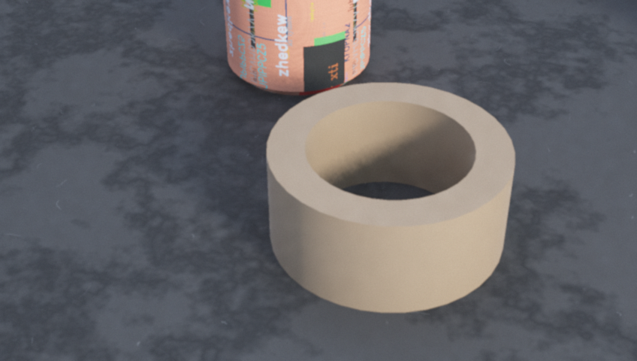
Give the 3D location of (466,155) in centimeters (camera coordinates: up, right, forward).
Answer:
(1.2, 6.8, 45.1)

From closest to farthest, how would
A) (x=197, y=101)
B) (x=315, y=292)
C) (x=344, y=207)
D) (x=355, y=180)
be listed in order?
1. (x=344, y=207)
2. (x=315, y=292)
3. (x=355, y=180)
4. (x=197, y=101)

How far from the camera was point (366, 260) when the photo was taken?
1.325 ft

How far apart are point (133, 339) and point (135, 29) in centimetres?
27.1

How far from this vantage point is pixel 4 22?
630mm

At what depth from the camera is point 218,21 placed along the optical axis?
631 millimetres

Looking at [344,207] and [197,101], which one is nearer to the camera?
[344,207]

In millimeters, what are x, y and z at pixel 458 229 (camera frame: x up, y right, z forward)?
(-20, 57, 400)

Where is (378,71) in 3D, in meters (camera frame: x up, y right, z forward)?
(0.065, 0.036, 0.580)

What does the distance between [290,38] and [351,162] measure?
0.292 ft

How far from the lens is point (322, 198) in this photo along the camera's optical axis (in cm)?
40.6

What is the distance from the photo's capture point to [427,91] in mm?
472

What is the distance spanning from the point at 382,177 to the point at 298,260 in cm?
8.6

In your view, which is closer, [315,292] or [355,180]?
[315,292]

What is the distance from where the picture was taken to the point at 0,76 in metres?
0.578

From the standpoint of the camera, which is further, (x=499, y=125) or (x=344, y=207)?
(x=499, y=125)

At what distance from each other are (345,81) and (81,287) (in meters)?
0.202

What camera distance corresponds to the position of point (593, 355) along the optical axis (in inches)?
15.75

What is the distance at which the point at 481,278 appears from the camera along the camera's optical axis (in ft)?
1.414

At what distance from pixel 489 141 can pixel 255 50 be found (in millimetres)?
162

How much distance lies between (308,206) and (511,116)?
18.3cm

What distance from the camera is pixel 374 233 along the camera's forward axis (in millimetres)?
394

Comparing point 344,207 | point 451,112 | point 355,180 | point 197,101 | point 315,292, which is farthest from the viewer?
point 197,101
